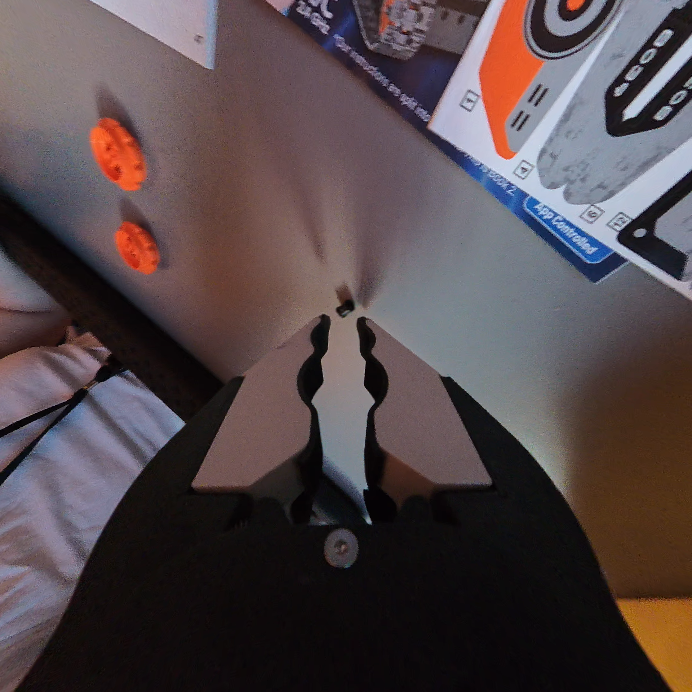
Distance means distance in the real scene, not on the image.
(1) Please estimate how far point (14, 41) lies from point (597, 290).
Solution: approximately 15.5 inches
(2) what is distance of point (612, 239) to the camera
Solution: approximately 3.7 inches
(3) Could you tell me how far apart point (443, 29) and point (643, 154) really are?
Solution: approximately 2.8 inches
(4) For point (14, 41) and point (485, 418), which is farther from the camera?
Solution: point (14, 41)
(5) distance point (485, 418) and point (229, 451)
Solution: approximately 2.7 inches
